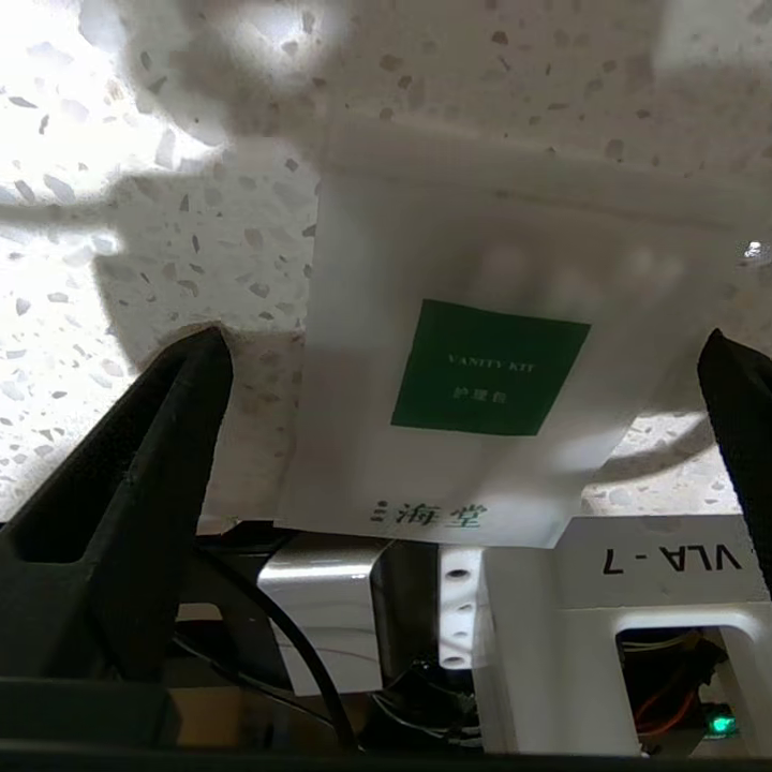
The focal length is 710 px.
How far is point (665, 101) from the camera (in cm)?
9.7
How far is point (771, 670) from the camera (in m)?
0.277
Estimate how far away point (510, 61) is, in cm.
9.3
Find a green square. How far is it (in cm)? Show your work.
Location: (488, 366)
Opposite edges: (408, 361), (561, 385)
Size in the image = √((561 - 408)² + (385 - 361)²) = 155 px
Physical size ≈ 3.0 cm
Depth = focal length × physical size / size in the image = 710 × 3.0 / 155 = 13.7 cm
